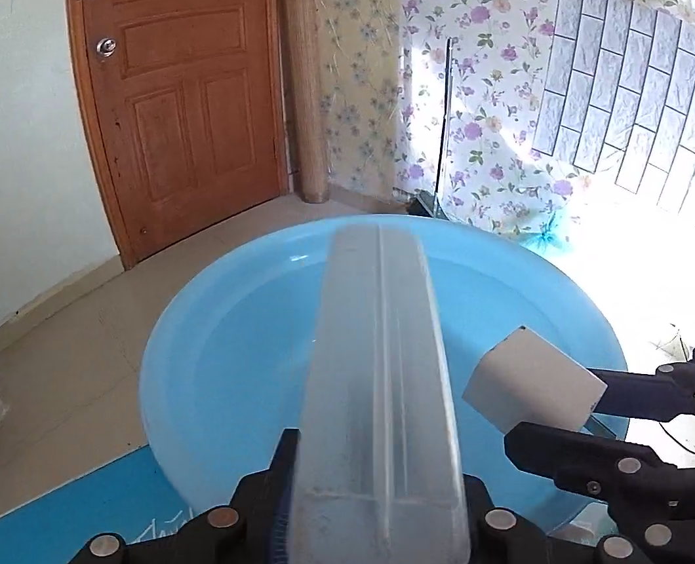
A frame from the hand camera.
Q: What's the range from the camera to the frosted box?
A: around 90 millimetres
